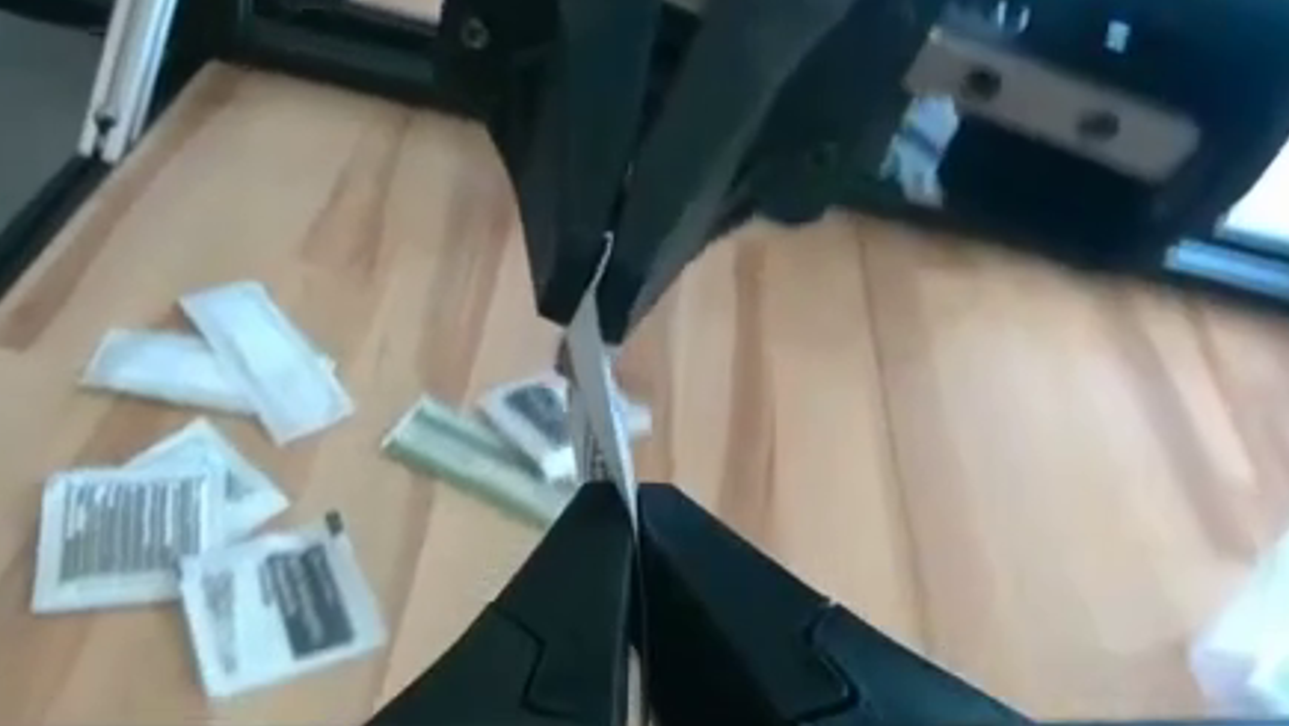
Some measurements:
If detections are sorted by top-left-origin y in descending order, which comes first, the long pale strip packet @ (271, 357) or the white printed packet @ (131, 520)?
1) the long pale strip packet
2) the white printed packet

2

From which side should air be blown at the long pale strip packet @ (271, 357) to move it toward the photo's middle, left or right?
1) left
2) right

1

Suppose someone pokes the long pale strip packet @ (271, 357) so it slides right in the picture; does it go away from the centre or toward the centre of the frame?
1) away from the centre
2) toward the centre

2

